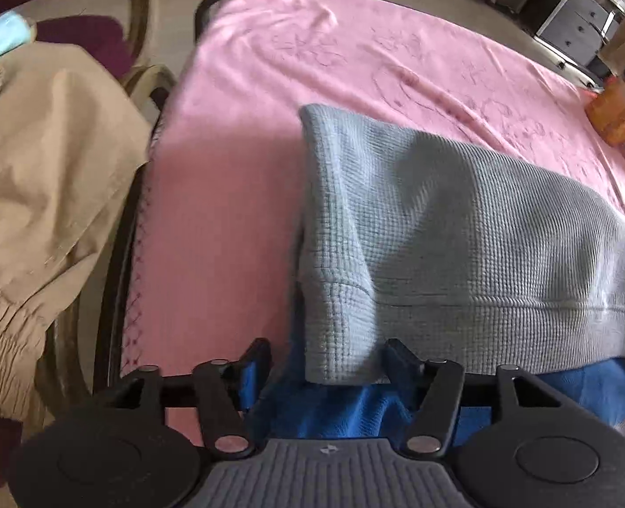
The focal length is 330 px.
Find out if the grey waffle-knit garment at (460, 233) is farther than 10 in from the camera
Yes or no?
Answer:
No.
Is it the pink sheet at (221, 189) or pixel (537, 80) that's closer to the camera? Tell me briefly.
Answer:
the pink sheet at (221, 189)
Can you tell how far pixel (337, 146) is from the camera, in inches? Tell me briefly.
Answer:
Close to 6.3 in.
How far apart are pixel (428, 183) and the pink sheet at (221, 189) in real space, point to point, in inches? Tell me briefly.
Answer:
About 4.7 in apart.
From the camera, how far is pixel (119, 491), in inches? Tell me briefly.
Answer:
Depth: 1.5 in.
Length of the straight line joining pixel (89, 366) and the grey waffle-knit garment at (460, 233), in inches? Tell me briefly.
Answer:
About 8.4 in.
